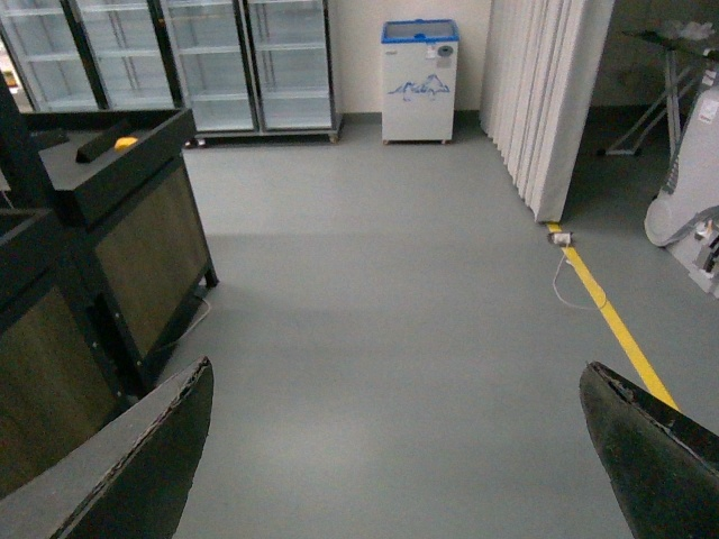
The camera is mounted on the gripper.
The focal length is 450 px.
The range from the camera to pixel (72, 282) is one hundred nine centimetres.
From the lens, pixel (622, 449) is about nine centimetres away.
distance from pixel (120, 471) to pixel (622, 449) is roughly nine centimetres
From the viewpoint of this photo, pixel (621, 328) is one hundred sixty-three centimetres away.
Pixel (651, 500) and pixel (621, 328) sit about one hundred eighty-one centimetres from each other.
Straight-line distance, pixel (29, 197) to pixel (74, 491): one hundred twenty-two centimetres.
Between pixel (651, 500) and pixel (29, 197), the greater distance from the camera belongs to pixel (29, 197).
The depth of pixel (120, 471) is seven centimetres.
